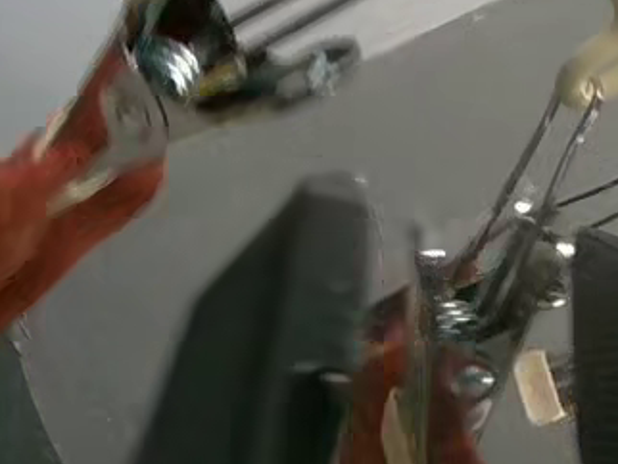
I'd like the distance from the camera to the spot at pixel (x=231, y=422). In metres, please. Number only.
0.068
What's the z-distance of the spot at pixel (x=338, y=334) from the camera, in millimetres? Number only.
75
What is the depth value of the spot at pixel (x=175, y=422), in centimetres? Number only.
7.0
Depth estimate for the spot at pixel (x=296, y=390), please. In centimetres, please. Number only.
7.0
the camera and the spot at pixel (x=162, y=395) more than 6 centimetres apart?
Yes
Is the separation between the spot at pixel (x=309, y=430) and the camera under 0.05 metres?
No
